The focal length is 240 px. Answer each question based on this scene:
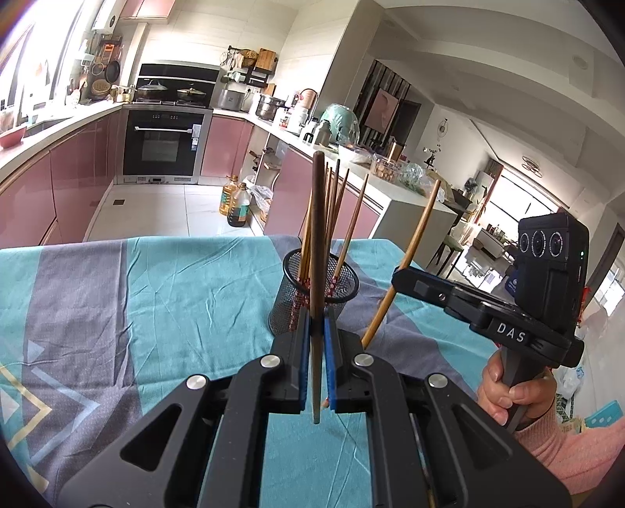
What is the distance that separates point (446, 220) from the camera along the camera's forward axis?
3.441 feet

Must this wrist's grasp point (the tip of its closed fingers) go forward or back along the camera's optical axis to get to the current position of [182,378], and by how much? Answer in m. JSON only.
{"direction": "forward", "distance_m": 0.056}

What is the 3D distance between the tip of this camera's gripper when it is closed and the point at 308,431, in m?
0.150

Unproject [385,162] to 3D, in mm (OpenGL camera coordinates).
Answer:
(324, 405, -1009)

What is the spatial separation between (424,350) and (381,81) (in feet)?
13.509

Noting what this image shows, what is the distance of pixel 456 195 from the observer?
2.465m

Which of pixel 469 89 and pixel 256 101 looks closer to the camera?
pixel 256 101

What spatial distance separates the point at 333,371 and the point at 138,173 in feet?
8.323

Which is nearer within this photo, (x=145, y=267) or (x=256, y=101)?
(x=145, y=267)

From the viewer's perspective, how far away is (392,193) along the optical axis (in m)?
0.829

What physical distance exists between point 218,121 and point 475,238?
448.4 centimetres

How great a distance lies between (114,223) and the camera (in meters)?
1.288

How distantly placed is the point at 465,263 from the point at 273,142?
3.633m

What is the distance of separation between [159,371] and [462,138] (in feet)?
19.156

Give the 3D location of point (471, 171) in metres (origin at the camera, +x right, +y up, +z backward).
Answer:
(3.886, 1.990, -4.773)

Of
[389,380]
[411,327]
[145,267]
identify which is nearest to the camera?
[389,380]

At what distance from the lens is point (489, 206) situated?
4.406 m

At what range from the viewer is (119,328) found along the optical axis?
7.53 inches

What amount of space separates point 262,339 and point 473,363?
36.7 centimetres

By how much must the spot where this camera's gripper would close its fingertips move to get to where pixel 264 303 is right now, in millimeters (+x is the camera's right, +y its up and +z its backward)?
(-67, -34, -185)

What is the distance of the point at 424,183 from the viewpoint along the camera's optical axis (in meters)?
1.108

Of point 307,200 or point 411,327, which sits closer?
point 411,327

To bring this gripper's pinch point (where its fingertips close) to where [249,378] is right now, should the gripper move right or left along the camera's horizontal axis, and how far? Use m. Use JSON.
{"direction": "left", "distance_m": 0.020}

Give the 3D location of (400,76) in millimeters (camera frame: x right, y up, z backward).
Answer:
(1479, 3007, -3130)

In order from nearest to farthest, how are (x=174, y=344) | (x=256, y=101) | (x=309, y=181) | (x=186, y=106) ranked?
1. (x=174, y=344)
2. (x=309, y=181)
3. (x=186, y=106)
4. (x=256, y=101)

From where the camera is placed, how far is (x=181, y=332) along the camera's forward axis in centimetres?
22.8

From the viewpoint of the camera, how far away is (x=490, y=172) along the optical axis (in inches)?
180.99
